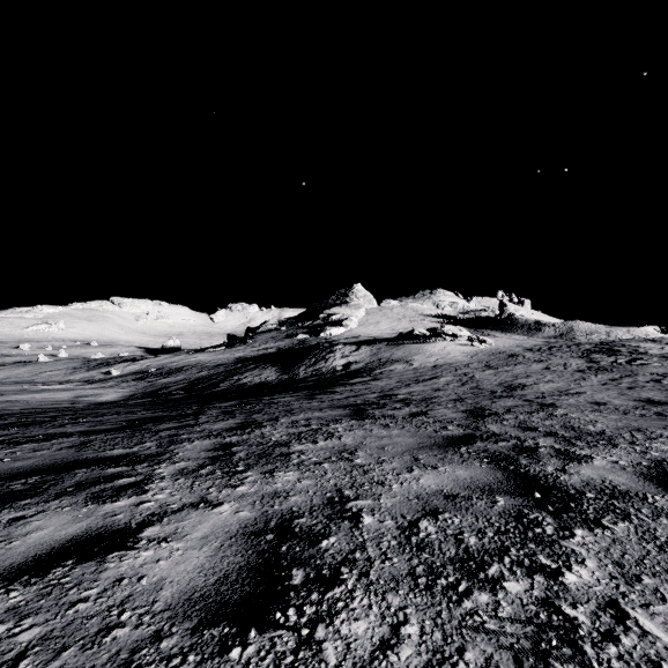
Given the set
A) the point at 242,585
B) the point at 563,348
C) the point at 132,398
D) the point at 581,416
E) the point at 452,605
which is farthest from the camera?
the point at 563,348

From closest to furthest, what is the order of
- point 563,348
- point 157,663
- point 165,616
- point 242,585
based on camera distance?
point 157,663, point 165,616, point 242,585, point 563,348

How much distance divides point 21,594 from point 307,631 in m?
1.27

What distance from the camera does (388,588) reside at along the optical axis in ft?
5.24

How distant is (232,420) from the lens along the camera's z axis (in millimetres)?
6501

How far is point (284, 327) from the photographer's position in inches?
2600

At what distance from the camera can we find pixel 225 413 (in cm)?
776

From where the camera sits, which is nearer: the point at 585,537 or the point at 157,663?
the point at 157,663

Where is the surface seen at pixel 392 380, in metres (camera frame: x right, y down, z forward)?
(2.52, 2.10, 16.26)

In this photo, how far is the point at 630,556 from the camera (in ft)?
6.20

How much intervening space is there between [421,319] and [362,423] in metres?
64.1

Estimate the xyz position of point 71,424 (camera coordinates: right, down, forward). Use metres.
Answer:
(-4.86, 1.69, 6.61)

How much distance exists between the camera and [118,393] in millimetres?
22916

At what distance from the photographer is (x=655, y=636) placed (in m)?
1.35

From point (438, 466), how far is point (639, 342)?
32088mm

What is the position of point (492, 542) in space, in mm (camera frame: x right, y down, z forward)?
(853, 1131, 2015)

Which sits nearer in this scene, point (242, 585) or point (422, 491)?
point (242, 585)

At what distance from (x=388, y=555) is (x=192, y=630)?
3.17 ft

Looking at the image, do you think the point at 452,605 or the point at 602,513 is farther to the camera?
the point at 602,513

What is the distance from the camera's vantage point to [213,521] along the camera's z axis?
2.23 metres

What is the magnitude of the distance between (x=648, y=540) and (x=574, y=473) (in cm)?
124

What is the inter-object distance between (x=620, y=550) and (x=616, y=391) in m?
9.96

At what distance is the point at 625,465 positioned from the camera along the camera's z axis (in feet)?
11.4
